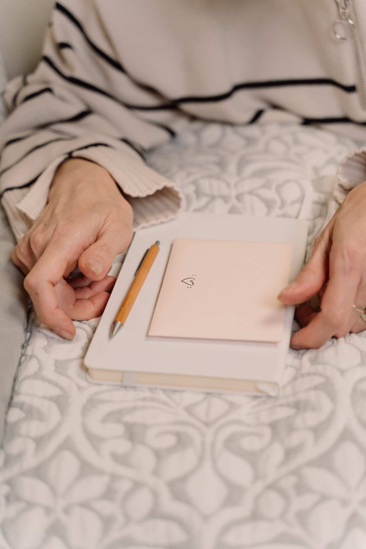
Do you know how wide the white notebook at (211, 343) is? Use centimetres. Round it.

17 cm

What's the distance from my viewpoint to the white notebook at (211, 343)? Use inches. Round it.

23 in

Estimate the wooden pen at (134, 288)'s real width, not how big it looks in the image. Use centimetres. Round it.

1 cm

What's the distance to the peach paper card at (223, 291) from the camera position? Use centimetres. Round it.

62 cm

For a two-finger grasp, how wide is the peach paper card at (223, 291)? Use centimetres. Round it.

11 cm

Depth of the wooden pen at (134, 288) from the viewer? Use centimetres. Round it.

63 cm

